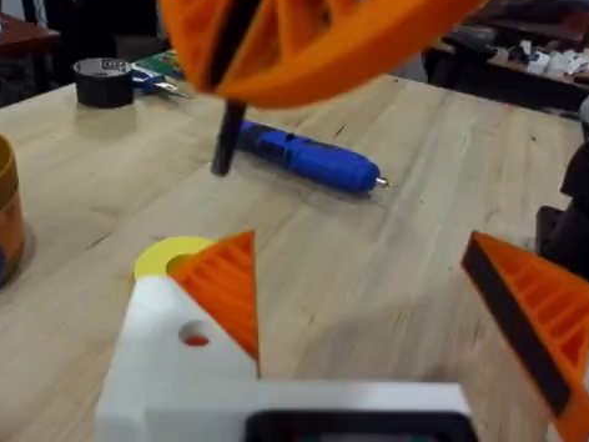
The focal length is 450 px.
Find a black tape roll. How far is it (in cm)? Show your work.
Location: (104, 86)
Edge pixels: (76, 83), (131, 83)
Size in the image = 131 - 76 = 55 px
True size ≈ 7.8 cm
Depth = focal length * true size / size in the image = 450 * 7.8 / 55 = 63.8 cm
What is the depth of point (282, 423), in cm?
10.4
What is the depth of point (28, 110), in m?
0.647
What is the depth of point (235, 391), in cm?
10.7
